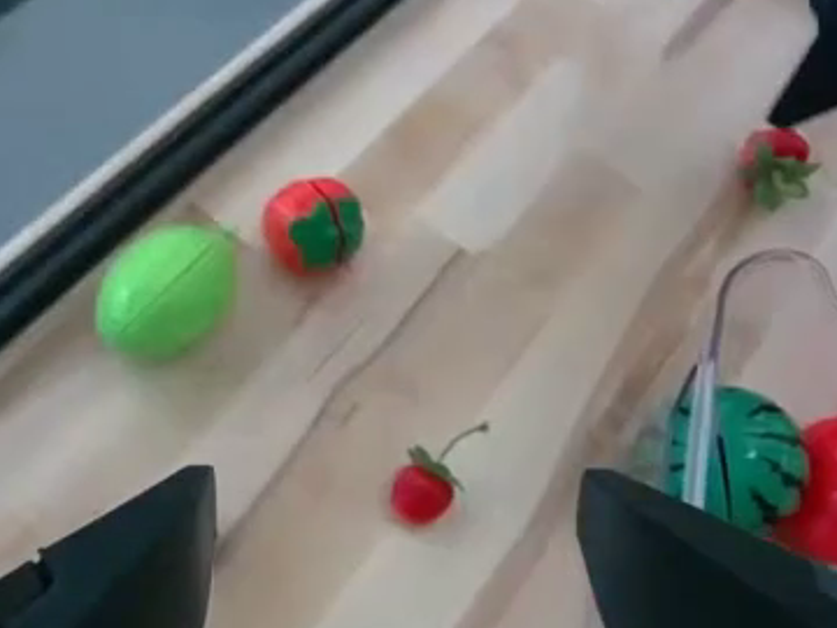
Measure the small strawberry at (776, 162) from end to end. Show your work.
Physical size ≈ 4.0 cm
Edge pixels: (763, 131), (792, 199)
Size in pixels = √((792 − 763)² + (199 − 131)²) = 74 px
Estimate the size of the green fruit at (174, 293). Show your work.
Physical size ≈ 5.6 cm
Edge pixels: (101, 293), (233, 293)
Size in pixels = 233 − 101 = 132 px
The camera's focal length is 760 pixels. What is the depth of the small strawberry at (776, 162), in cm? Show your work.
Depth = focal length × physical size ÷ size in pixels = 760 × 4.0 ÷ 74 = 41.1 cm
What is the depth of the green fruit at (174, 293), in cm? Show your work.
Depth = focal length × physical size ÷ size in pixels = 760 × 5.6 ÷ 132 = 32.2 cm
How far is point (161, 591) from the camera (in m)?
0.081
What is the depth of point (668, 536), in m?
0.083
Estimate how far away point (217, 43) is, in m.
1.584
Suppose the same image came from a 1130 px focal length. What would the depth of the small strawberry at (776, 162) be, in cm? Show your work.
Depth = focal length × physical size ÷ size in pixels = 1130 × 4.0 ÷ 74 = 61.1 cm
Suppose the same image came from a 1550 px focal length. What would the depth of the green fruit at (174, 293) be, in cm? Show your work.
Depth = focal length × physical size ÷ size in pixels = 1550 × 5.6 ÷ 132 = 65.8 cm
